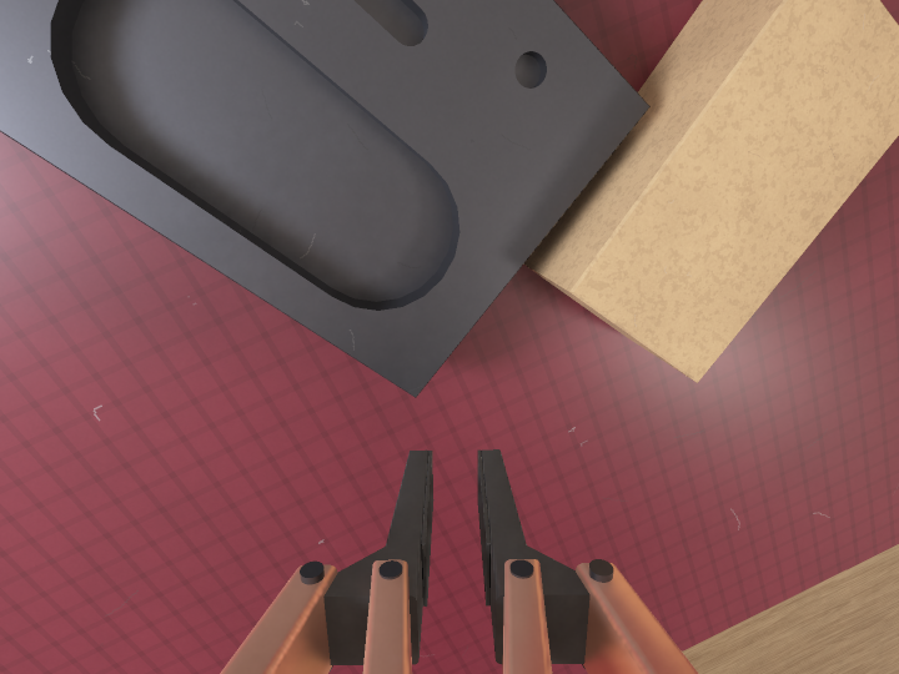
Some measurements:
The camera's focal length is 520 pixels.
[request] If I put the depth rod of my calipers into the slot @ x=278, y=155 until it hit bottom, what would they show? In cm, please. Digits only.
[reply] 1.1
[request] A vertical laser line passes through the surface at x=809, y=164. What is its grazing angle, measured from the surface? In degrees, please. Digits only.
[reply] 90
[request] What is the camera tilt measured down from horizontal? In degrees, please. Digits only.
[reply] 68
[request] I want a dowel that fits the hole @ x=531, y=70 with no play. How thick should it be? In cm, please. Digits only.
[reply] 1.0
